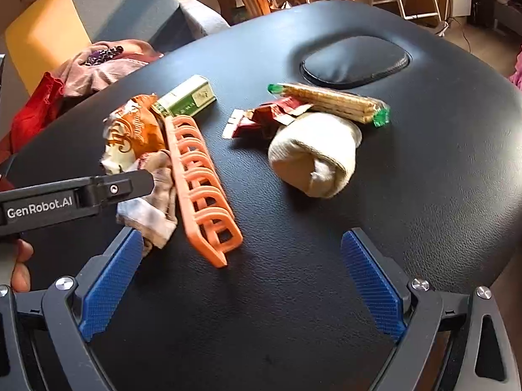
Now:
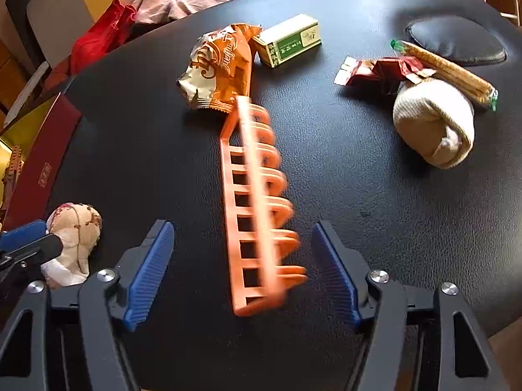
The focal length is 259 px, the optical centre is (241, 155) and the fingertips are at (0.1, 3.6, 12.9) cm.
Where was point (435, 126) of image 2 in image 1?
[304, 162]
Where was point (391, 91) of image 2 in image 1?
[272, 135]
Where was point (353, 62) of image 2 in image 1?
[240, 113]
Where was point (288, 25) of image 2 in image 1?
[181, 89]
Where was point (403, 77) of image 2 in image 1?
[276, 121]
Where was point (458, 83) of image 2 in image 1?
[338, 109]
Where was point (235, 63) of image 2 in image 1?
[145, 130]
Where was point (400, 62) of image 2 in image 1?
[272, 107]
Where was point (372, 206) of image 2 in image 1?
[259, 248]
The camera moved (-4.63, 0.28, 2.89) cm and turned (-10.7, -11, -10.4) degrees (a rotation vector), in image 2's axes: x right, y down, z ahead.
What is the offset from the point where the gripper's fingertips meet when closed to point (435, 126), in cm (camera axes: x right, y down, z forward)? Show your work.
In image 1: (304, 162)
Lens distortion: too large to triangulate
Estimated depth ≈ 12.9 cm
Right of the camera ≈ 12.2 cm
Down from the camera ≈ -1.9 cm
Offset = (right, down, depth) - fingertips = (12.2, -1.9, 12.9) - (0.1, 3.6, 12.9) = (12.1, -5.5, 0.0) cm
Is that point where the fingertips would close? no
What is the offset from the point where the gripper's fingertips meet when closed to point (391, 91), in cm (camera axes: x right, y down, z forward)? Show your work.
In image 1: (272, 135)
Lens distortion: too large to triangulate
Estimated depth ≈ 18.2 cm
Right of the camera ≈ 12.3 cm
Down from the camera ≈ -5.3 cm
Offset = (right, down, depth) - fingertips = (12.3, -5.3, 18.2) - (0.1, 3.6, 12.9) = (12.2, -8.9, 5.3) cm
Is that point where the fingertips would close? no
